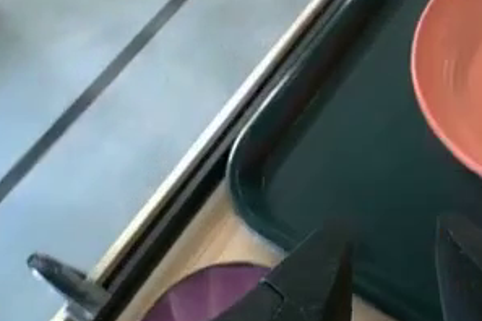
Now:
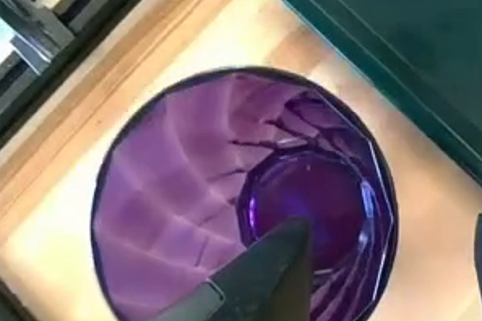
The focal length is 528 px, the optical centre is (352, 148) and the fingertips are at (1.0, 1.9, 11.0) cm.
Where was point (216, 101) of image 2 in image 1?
[202, 290]
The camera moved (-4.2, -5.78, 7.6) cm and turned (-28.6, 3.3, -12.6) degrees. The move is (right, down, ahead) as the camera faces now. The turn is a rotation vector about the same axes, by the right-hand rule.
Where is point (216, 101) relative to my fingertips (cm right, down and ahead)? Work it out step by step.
In image 1: (202, 290)
Lens distortion: small
Corrected for the turn = (202, 290) rotated by (28.6, -3.3, 12.6) degrees = (168, -18)
Shift in y = -18 - 101 = -119 px
Pixels from centre = -18 - 148 = -166 px
Depth = (focal length × move down - pixels from centre × move ahead) / shift = (528 × (-5.78) - (-166) × 7.6) / (-119) = (-3051.84 - (-1261.6)) / (-119) = -1790.24 / (-119) = 15.0 cm
Right of the camera = (x - centre x) × depth / focal length = (216 - 352) × 15.0 / 528 = -3.9 cm
Down from the camera = (y - centre y) × depth / focal length = (101 - 148) × 15.0 / 528 = -1.3 cm
From the fingertips = (right, down, depth) - fingertips = (-3.9, -1.3, 15.0) - (1.0, 1.9, 11.0) = (-4.9, -3.2, 4.0) cm
Between the fingers? no
